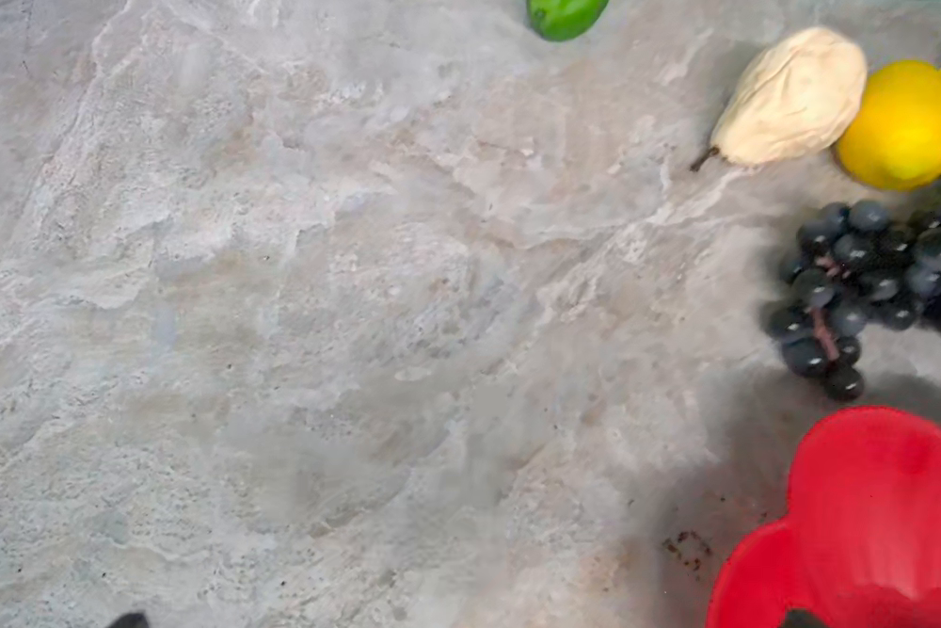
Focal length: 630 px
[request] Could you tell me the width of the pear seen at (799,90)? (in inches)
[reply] I'd put it at 2.6 inches.
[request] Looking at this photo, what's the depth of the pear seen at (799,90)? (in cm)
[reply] Somewhere near 36.9 centimetres.
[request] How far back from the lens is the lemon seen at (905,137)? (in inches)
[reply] It's 14.8 inches away.
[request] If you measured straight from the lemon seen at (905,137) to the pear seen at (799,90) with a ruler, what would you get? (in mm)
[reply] Around 72 millimetres, point to point.
